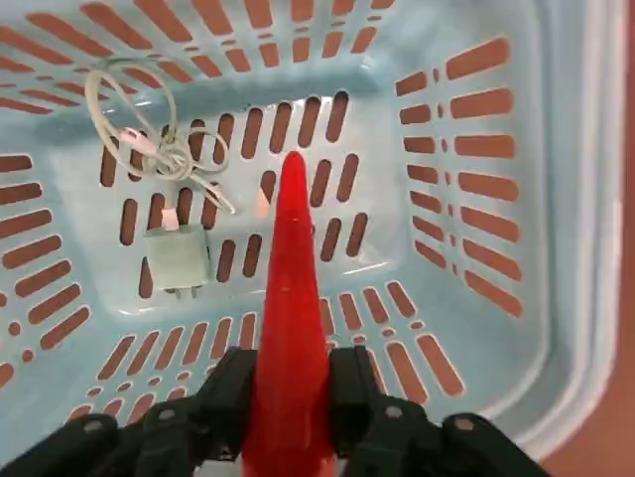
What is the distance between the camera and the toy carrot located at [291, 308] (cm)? 13.7 centimeters.
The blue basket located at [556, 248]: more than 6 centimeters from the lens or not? Yes.
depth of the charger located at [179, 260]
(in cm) 28.4 centimeters.
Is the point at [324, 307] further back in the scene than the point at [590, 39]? Yes.
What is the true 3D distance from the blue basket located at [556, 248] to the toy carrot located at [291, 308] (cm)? 10.8 centimeters.
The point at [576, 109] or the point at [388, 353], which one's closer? The point at [576, 109].
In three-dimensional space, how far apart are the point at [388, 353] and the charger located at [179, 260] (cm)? 16.4 centimeters.
